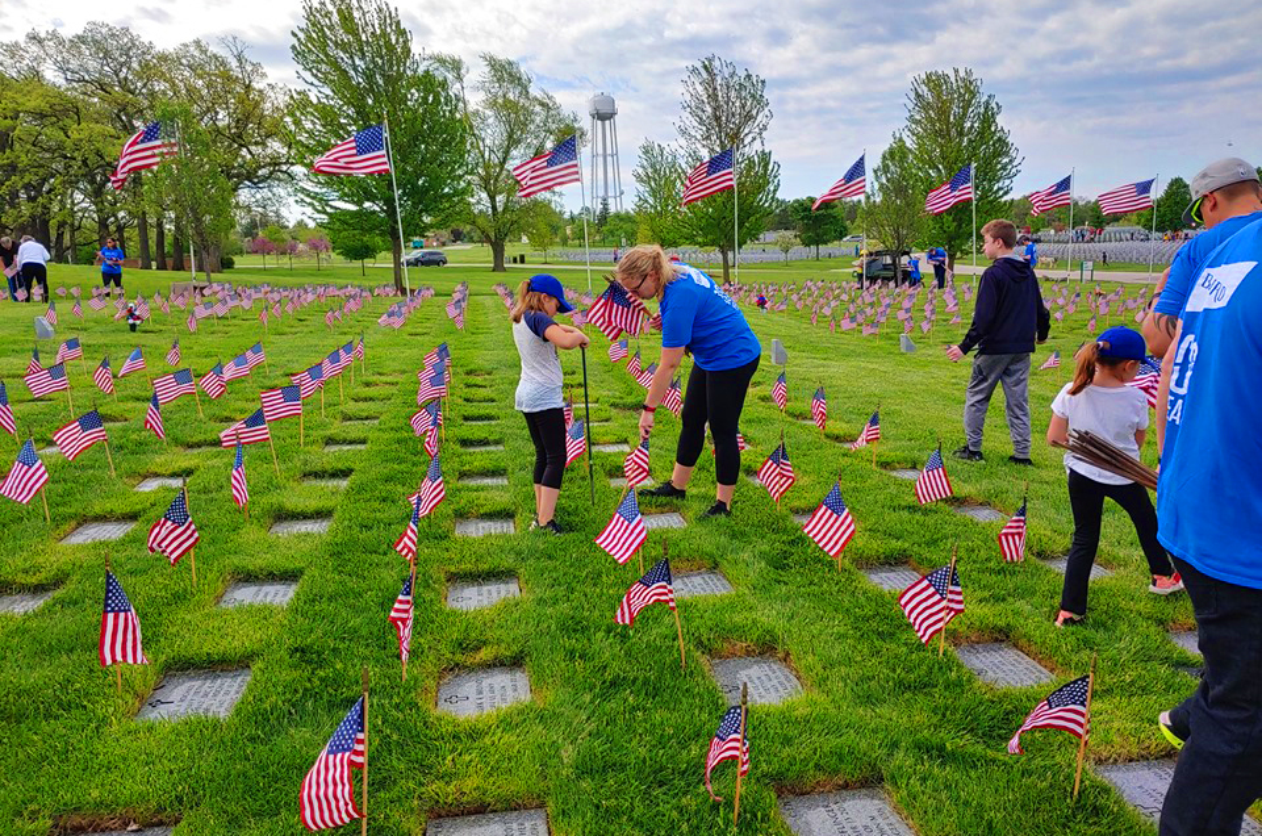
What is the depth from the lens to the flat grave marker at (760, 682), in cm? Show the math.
Opposite edges: (716, 682), (798, 680)
Actual span parallel to the image plane ≈ 33.7 cm
Span in the image = √((798 − 716)² + (682 − 680)²) = 82 px
Focal length ≈ 740 px
Distance = focal length × actual span ÷ span in the image = 740 × 33.7 ÷ 82 = 304.1 cm
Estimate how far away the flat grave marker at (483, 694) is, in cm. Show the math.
Opposite edges: (437, 697), (529, 685)
Actual span parallel to the image plane ≈ 37.6 cm
Span in the image = √((529 − 437)² + (697 − 685)²) = 93 px
Distance = focal length × actual span ÷ span in the image = 740 × 37.6 ÷ 93 = 299.2 cm
